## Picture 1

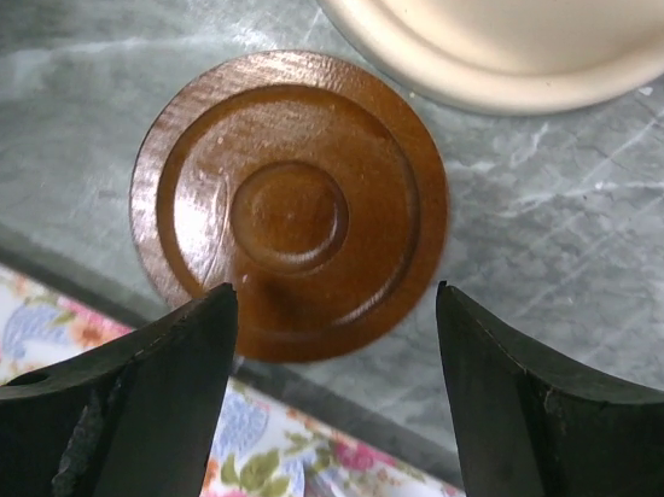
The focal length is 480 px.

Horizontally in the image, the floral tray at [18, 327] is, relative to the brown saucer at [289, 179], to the left.
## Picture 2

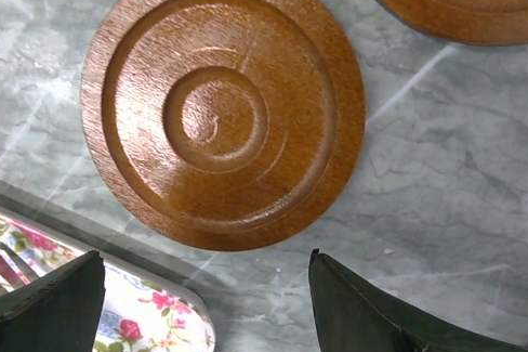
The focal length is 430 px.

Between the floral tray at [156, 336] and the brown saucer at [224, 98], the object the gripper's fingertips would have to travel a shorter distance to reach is the brown saucer.
